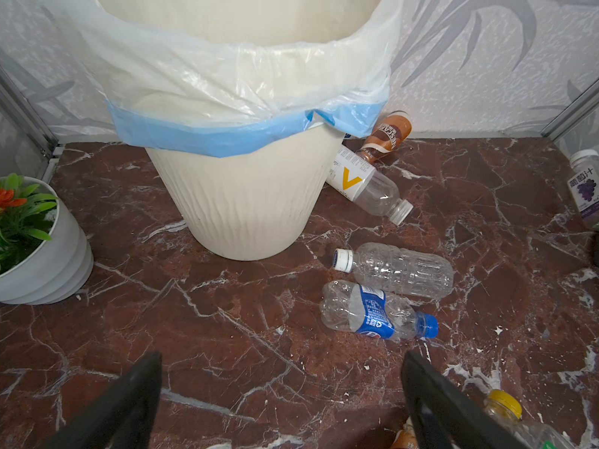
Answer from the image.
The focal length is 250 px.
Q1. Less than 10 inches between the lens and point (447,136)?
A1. no

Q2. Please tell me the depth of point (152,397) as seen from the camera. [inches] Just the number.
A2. 3.3

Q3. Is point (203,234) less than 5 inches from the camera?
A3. no

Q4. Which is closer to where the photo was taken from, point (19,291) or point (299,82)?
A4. point (299,82)

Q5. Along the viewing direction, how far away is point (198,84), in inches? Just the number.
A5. 5.5

